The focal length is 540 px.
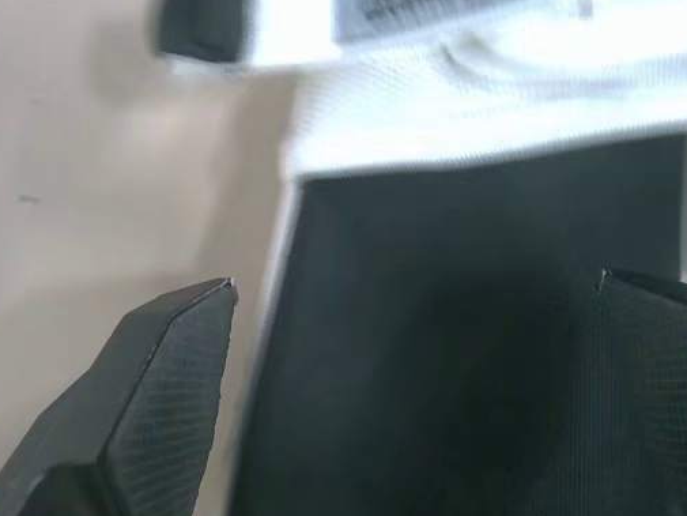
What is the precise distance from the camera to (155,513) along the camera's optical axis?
0.220 feet

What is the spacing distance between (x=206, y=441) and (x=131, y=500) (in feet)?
0.077

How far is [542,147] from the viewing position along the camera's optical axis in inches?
4.63

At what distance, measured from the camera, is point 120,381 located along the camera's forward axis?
6.6 centimetres

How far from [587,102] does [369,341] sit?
0.070 metres

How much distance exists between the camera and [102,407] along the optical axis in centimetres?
6.3

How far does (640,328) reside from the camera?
0.085m

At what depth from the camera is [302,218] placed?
0.119 meters

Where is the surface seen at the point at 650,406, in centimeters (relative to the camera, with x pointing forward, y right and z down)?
(8.2, 4.9, 2.4)

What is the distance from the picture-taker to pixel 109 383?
0.217 feet

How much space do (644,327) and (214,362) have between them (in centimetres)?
7.1

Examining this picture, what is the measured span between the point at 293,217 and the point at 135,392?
0.204ft

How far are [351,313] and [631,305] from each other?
52 mm

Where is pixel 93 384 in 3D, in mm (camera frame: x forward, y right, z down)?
(67, -31, 15)

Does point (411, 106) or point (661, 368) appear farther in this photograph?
point (411, 106)

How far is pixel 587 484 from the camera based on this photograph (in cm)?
8.9

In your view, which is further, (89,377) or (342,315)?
(342,315)

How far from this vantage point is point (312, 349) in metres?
0.106

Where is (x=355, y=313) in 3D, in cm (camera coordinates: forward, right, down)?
(10.9, 0.3, 1.1)

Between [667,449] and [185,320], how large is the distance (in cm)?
7.4

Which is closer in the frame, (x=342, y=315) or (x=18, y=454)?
(x=18, y=454)
